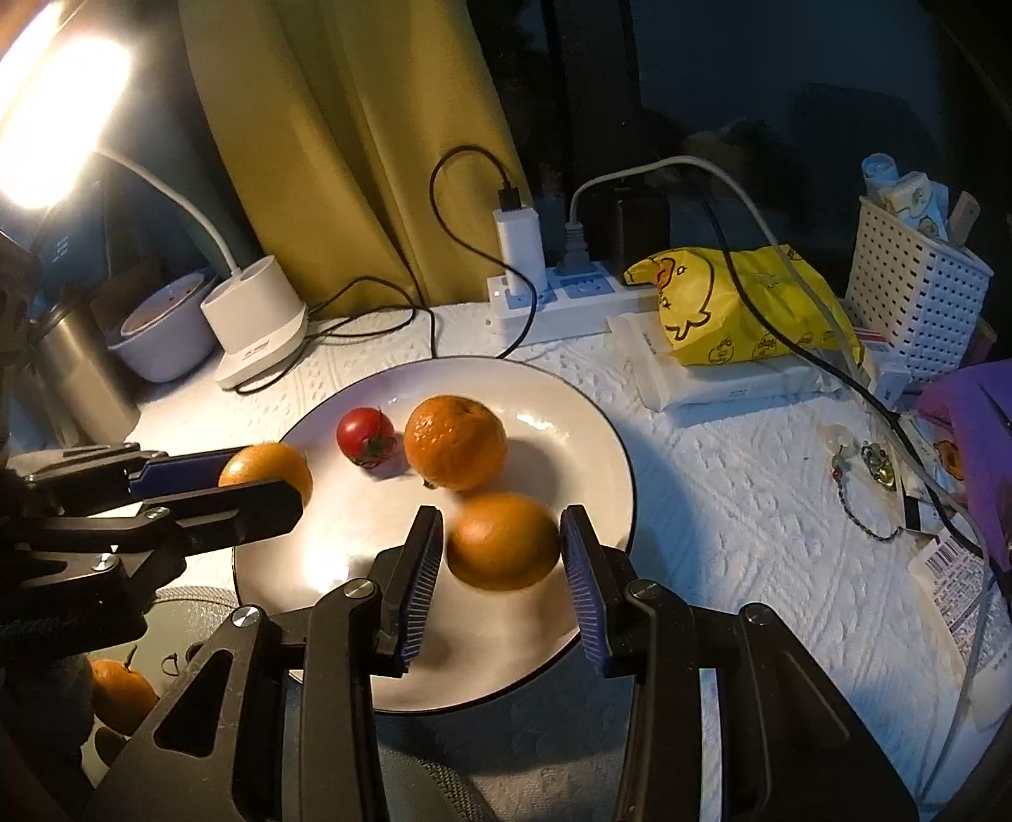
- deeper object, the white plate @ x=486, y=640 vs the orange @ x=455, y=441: The orange.
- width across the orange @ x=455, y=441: 4 cm.
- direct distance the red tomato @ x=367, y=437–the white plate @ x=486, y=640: 11 cm.
